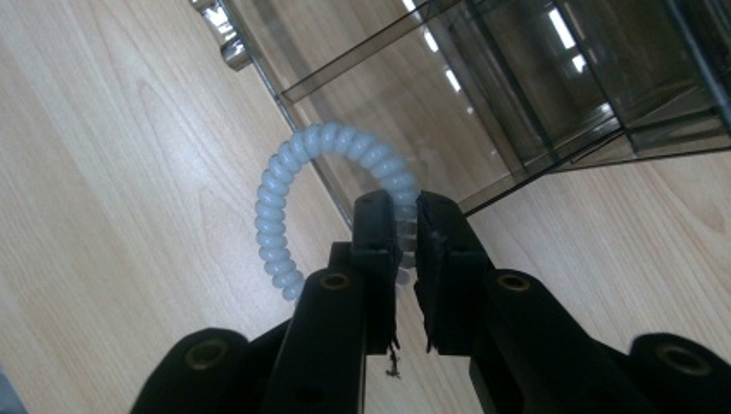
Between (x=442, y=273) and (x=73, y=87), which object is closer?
(x=442, y=273)

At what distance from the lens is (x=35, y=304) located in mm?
180

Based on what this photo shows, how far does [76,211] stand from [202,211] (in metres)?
0.06

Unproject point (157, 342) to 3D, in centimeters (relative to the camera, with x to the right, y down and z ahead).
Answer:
(-10.2, 6.7, 18.4)

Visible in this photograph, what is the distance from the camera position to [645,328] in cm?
19.6

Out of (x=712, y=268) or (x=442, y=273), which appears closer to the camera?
(x=442, y=273)

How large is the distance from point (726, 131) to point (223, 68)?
0.613 ft

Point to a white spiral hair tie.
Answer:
[297, 194]

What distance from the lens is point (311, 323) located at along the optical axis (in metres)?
0.06

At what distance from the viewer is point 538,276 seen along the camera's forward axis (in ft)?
0.63

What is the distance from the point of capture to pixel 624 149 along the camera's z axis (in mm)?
118

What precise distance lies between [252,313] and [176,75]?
122 mm

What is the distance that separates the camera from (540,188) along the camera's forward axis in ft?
0.63

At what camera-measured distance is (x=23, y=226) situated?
179 mm

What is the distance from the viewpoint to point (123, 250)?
182 mm

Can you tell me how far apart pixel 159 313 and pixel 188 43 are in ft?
0.43

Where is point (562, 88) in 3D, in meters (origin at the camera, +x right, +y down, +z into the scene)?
(0.101, -0.060, 0.190)

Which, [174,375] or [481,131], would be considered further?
[481,131]
